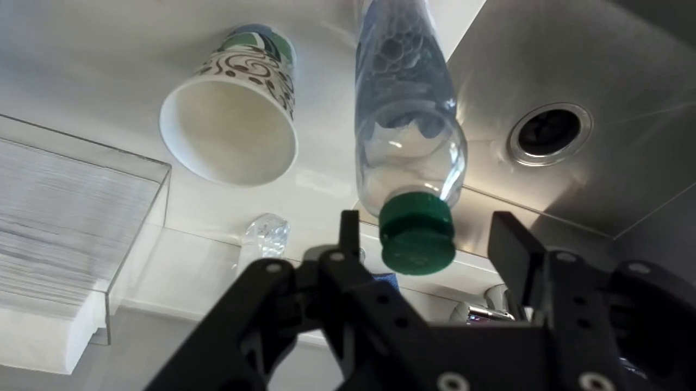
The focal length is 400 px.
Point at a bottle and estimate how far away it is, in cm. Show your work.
Location: (409, 134)
Opposite edges: (355, 137), (464, 137)
Size in pixels = 464 - 355 = 109 px
Actual size ≈ 5.0 cm
Distance from the camera = focal length * actual size / size in pixels = 400 * 5.0 / 109 = 18.3 cm
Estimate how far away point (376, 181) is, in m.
0.175
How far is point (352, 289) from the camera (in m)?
0.102
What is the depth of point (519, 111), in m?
0.582
